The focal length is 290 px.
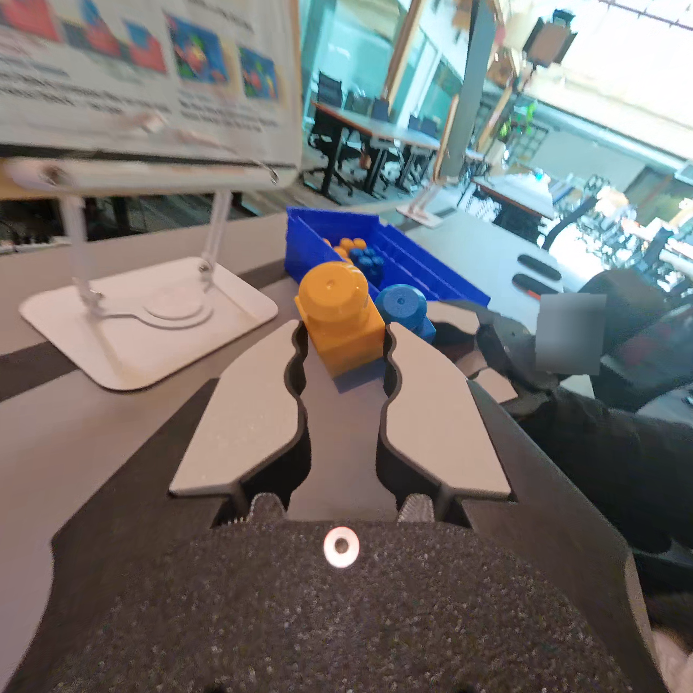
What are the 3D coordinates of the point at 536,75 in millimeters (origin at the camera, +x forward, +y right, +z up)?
(4969, 3254, 4636)

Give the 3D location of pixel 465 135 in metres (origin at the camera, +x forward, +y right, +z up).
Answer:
(1.097, 0.450, 0.796)

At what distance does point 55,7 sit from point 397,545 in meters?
0.312

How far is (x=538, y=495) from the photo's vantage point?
0.201 feet

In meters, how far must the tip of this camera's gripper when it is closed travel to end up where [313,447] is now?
0.183

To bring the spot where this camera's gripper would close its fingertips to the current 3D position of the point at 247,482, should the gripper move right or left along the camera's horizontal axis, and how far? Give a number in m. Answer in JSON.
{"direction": "left", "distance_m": 0.020}

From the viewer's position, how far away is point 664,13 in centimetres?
380.7

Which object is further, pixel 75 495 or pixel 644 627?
pixel 644 627

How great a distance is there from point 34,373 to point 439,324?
347mm

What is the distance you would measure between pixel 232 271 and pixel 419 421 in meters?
0.449

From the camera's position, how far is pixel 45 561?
17.6cm

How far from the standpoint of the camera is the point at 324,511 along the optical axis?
24.8 cm

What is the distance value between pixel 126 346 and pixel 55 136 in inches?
7.02

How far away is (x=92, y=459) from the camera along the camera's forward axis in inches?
8.70

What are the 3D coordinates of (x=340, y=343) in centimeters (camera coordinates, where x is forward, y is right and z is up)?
(11.9, -0.3, 0.1)

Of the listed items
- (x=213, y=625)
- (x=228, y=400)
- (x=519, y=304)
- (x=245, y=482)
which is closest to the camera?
(x=213, y=625)

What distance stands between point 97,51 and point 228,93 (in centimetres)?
10.0

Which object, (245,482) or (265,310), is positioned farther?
(265,310)

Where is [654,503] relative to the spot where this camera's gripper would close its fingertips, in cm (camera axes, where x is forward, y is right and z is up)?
(17.1, 33.4, -17.9)

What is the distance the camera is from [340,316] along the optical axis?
0.108 m

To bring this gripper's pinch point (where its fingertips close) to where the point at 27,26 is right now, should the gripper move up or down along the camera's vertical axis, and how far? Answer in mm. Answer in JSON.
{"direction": "up", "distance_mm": 168}

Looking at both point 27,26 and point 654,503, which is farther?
point 654,503

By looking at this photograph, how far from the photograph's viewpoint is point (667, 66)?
13.121 ft

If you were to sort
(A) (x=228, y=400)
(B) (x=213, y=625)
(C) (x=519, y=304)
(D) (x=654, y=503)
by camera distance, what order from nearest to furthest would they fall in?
(B) (x=213, y=625) → (A) (x=228, y=400) → (D) (x=654, y=503) → (C) (x=519, y=304)

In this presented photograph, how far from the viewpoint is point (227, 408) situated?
80mm

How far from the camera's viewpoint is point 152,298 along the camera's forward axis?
0.343 m

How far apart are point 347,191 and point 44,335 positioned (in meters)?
3.977
